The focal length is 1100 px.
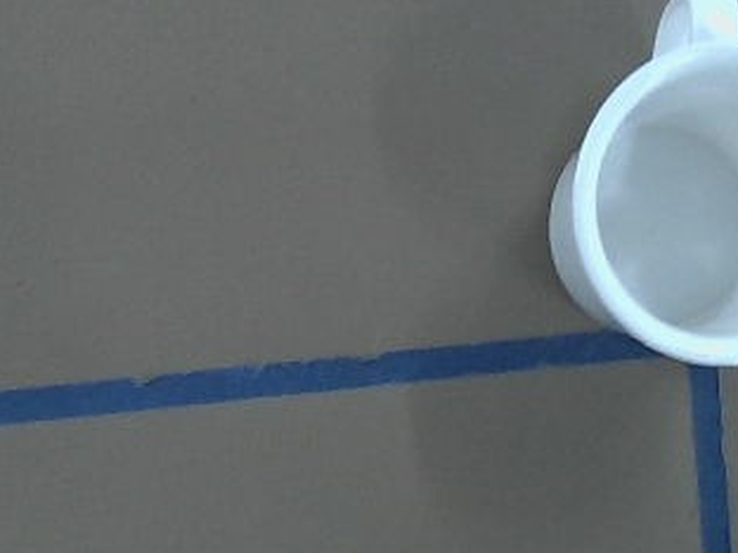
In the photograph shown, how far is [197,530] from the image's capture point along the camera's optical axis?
0.322 metres

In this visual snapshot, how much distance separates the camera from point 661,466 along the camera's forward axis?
32.3 cm

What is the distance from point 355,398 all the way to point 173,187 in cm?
7.9

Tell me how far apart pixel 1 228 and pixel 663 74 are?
0.611 feet

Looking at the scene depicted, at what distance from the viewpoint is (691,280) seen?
0.317 meters

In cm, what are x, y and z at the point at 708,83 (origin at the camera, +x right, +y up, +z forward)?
(8.8, 5.1, 28.4)

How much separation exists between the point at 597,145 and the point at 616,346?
81 mm

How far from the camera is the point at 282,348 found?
32.4 centimetres

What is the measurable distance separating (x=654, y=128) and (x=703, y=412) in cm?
8.7

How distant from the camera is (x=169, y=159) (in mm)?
326

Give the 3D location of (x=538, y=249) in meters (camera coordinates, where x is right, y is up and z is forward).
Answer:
(0.050, 0.008, 0.326)

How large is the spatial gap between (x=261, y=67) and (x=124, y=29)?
39 millimetres

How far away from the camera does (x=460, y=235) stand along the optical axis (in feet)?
1.068

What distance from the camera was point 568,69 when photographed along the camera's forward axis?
1.075 feet

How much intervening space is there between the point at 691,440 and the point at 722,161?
0.276ft

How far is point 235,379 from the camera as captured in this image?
323 millimetres

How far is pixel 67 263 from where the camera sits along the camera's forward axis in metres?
0.324

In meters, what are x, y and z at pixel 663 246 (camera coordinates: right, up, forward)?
(0.087, 0.009, 0.319)
